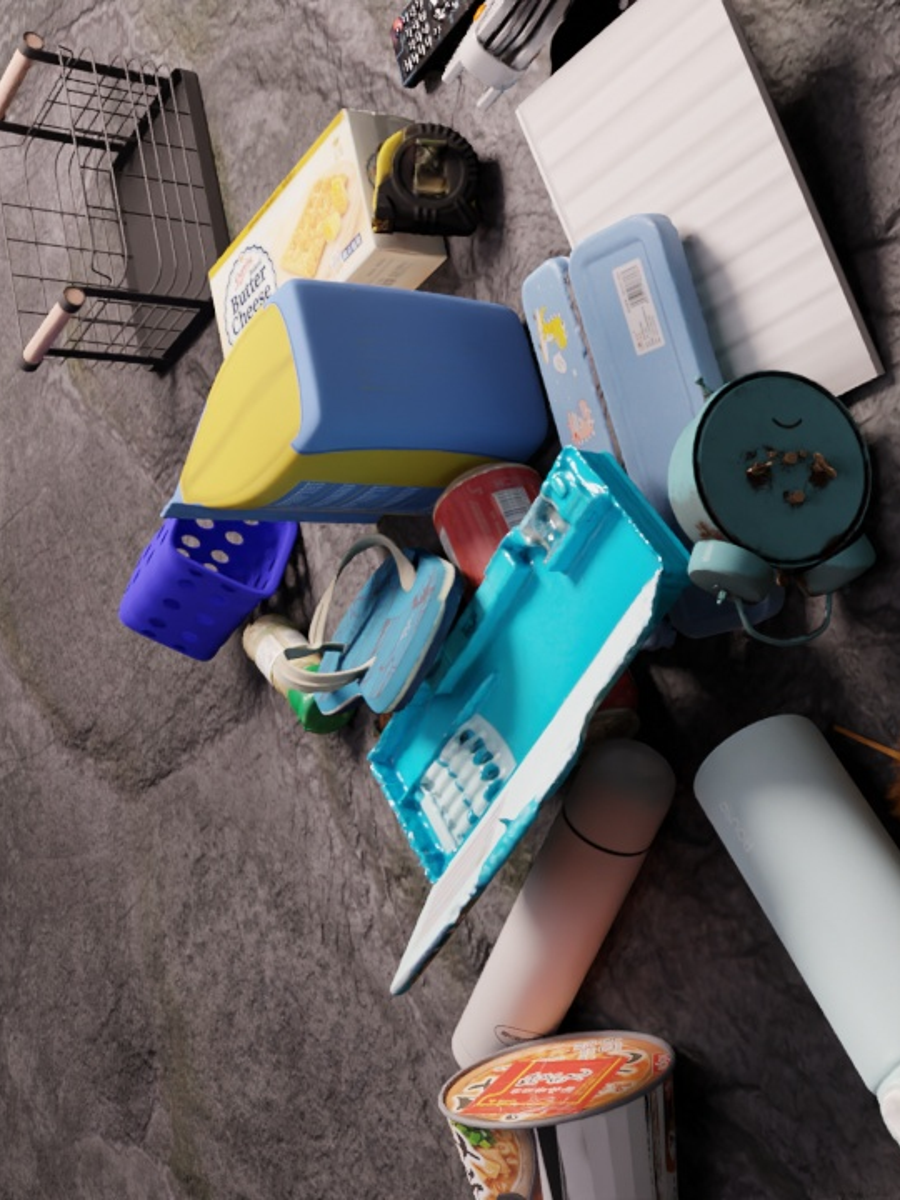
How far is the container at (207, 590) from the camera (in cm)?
111.8
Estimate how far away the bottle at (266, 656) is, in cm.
107.5
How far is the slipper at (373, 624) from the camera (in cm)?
89.4
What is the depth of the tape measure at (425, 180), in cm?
91.4
